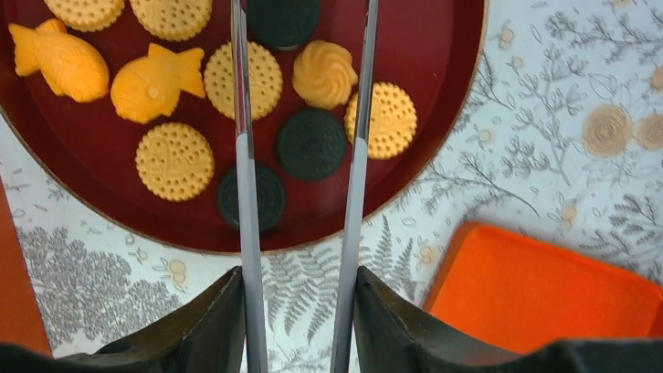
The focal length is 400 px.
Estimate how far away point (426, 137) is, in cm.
26.6
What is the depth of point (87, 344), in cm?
28.1
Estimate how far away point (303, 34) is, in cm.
24.2
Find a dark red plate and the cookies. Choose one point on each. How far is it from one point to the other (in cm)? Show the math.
Dark red plate: pixel (432, 55), depth ~ 26.6 cm
Cookies: pixel (173, 161), depth ~ 24.9 cm
Difference across the image ~ 18.5 cm
Depth difference = 26.6 - 24.9 = 1.7 cm
Straight-line distance = sqrt(difference across the image**2 + depth difference**2) = sqrt(18.5**2 + 1.7**2) = 18.6 cm
